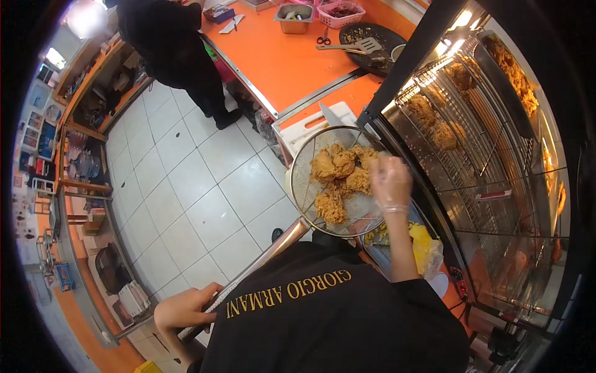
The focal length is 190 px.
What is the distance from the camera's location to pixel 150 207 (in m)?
1.399

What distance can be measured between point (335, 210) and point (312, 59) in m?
0.585

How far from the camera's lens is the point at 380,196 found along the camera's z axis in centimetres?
37.5

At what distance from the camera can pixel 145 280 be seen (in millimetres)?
1248

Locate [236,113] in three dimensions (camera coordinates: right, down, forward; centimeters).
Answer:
(-55.1, -62.7, 145.6)

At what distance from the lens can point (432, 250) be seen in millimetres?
474

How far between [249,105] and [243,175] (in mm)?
557

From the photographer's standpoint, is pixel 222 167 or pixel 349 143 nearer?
pixel 349 143

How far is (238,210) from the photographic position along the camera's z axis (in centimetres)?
142.8

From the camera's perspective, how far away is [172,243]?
4.461 feet

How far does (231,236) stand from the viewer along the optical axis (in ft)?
4.590

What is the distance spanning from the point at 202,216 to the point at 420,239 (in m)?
1.505

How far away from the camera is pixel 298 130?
573 millimetres

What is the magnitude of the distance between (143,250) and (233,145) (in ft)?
4.634

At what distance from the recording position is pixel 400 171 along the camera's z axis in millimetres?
363

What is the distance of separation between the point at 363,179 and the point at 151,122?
2.200 meters

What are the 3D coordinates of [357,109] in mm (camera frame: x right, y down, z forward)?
(190, -269, 600)

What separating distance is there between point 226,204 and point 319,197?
1.157m

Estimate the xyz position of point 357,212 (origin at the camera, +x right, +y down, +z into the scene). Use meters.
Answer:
(0.157, 0.071, 0.519)
